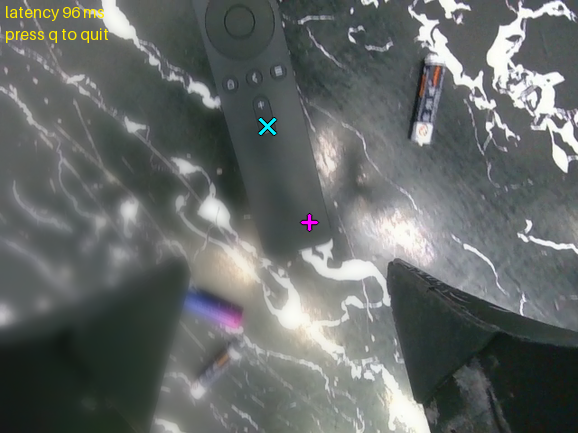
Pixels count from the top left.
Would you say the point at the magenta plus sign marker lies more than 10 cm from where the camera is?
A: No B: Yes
B
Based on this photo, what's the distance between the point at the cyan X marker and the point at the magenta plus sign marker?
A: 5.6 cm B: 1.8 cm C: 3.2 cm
A
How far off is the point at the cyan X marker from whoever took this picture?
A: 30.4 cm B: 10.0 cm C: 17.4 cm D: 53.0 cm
C
